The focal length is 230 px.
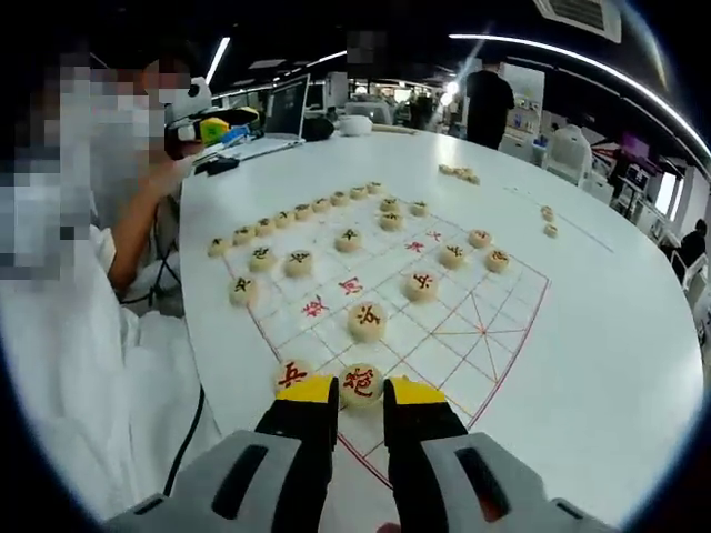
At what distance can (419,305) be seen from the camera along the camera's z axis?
0.181m

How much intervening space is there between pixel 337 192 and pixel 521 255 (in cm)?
26.2

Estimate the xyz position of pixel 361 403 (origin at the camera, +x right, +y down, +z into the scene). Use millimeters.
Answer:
(1, 72, 113)

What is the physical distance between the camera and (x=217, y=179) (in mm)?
484

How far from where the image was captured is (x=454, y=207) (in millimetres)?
323

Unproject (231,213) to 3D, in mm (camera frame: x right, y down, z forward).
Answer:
(-196, -88, 318)

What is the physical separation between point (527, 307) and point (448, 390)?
116 millimetres

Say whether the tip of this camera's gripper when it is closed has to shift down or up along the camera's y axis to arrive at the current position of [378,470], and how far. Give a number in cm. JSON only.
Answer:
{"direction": "down", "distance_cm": 5.0}

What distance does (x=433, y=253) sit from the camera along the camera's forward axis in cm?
23.4

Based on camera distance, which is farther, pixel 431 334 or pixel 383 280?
pixel 383 280

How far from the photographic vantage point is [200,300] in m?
0.184

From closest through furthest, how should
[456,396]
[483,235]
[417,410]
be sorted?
[417,410] → [456,396] → [483,235]

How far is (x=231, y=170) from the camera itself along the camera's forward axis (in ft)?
1.755

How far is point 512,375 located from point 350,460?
0.390 feet

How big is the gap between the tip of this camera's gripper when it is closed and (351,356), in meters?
0.026

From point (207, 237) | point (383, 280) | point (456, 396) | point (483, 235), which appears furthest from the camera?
point (207, 237)

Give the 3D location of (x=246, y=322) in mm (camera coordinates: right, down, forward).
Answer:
(-89, 41, 168)

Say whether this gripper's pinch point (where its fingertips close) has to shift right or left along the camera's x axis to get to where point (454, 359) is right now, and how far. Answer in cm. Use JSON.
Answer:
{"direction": "right", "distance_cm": 5.4}

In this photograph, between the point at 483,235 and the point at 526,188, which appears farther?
the point at 526,188

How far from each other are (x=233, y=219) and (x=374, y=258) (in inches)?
8.64

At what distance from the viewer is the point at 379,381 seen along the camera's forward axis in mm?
121

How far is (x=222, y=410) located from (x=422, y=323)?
153mm

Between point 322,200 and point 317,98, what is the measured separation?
5.941m

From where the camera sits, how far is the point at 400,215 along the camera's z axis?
0.269 meters

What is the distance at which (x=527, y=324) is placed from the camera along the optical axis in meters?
0.159

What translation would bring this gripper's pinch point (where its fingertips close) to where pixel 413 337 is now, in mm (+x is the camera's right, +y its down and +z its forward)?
(27, -9, 31)

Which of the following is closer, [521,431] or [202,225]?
[521,431]
